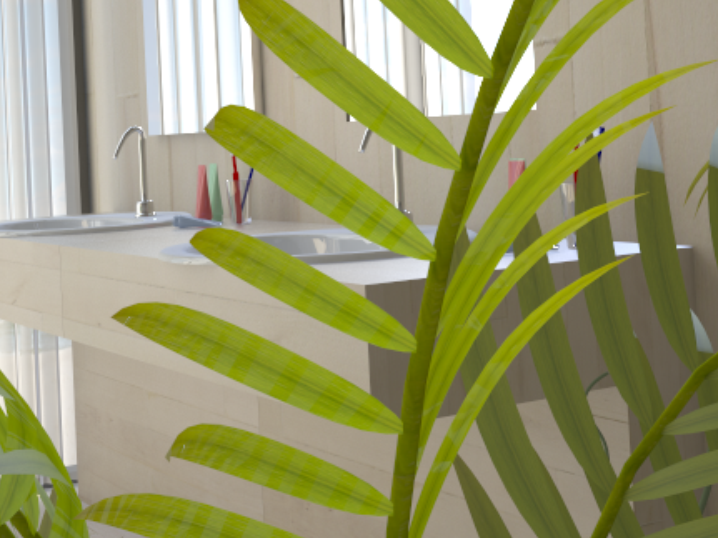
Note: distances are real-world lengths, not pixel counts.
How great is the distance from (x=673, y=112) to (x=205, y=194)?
1.40 metres

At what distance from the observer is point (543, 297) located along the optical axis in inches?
24.5

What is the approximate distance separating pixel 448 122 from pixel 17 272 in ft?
3.45

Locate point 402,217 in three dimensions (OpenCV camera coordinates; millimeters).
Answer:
(13, -15, 428)

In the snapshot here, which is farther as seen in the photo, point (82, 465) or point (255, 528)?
point (82, 465)

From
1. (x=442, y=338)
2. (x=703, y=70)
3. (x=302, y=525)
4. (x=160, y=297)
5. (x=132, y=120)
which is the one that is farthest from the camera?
(x=132, y=120)

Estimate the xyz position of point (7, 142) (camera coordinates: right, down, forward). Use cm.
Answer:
(-96, -35, 410)

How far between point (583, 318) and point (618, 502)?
1.43 m

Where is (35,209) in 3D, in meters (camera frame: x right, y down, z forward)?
(-0.90, -0.17, 4.20)

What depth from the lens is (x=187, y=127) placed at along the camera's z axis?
3.61 meters

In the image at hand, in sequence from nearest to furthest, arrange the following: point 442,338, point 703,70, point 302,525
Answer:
point 442,338, point 703,70, point 302,525

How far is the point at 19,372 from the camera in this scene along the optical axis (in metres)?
4.21

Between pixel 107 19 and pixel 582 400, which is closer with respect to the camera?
pixel 582 400

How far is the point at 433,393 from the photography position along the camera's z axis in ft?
1.64

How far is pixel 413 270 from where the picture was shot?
1.97 metres

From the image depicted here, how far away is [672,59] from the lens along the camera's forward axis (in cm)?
207

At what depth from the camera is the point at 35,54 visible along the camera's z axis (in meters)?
4.14

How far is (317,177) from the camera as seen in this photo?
0.40 m

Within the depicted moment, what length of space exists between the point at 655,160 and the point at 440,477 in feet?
0.80

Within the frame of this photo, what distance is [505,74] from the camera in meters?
0.41

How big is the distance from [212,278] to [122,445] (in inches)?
67.2

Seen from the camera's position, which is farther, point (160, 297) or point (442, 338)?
point (160, 297)

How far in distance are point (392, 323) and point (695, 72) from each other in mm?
1679
